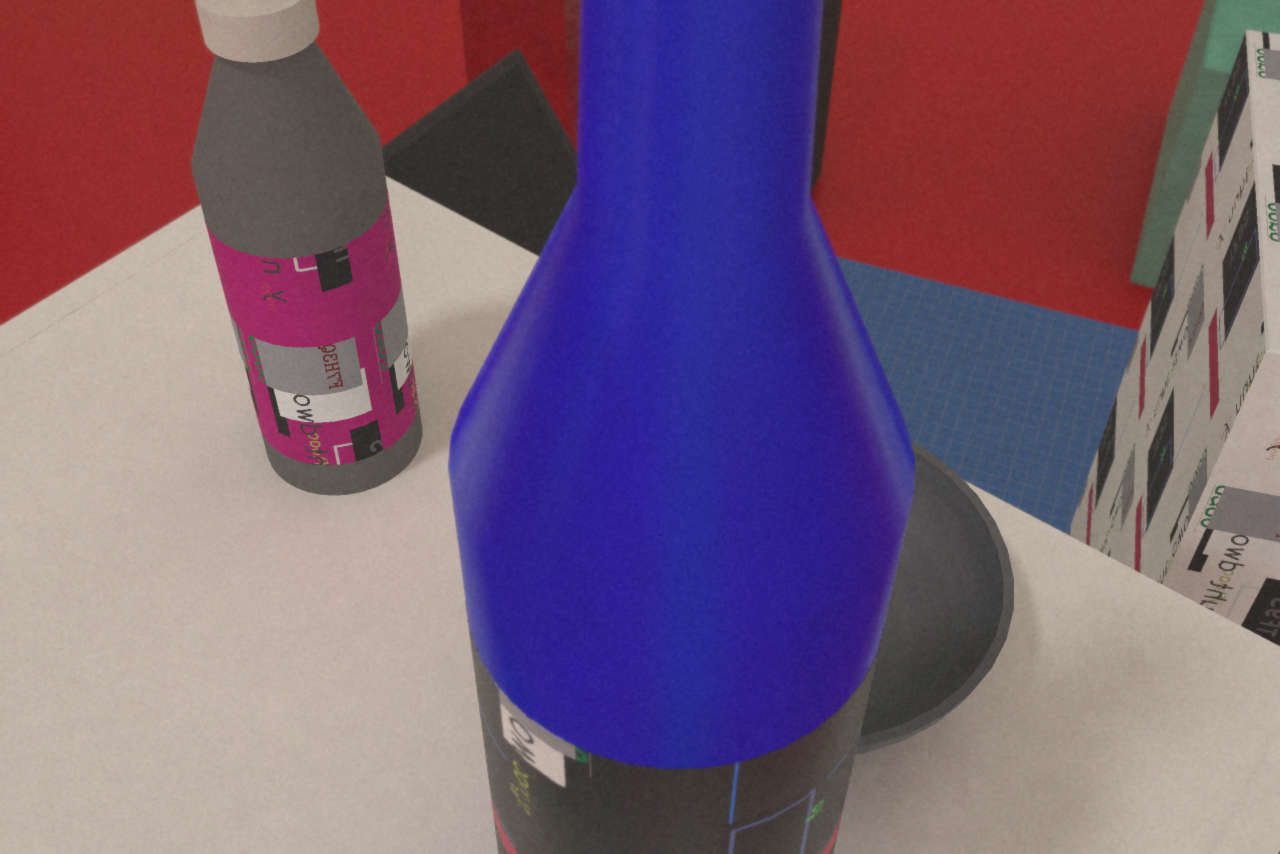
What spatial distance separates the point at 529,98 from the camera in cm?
110.5

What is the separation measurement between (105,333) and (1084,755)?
1.211ft

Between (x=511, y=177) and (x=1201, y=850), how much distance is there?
0.807 m

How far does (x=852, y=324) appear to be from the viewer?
0.205 meters

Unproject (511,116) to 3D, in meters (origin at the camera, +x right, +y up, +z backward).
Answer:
(-0.099, 0.239, -1.091)

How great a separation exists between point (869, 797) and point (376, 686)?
14.6 cm

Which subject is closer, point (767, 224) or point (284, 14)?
point (767, 224)

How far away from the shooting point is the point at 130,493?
1.542 feet

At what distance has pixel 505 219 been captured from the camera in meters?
1.081

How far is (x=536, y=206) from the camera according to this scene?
1.103 meters

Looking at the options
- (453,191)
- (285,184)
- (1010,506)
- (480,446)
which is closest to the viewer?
(480,446)

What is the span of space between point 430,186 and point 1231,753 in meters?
0.756

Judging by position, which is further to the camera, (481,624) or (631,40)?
(481,624)

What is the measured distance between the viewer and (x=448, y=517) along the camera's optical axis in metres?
0.464

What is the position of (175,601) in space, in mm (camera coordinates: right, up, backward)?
(-144, -54, -439)

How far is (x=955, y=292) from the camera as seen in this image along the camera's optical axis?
1161 mm

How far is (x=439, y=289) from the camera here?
0.543 m
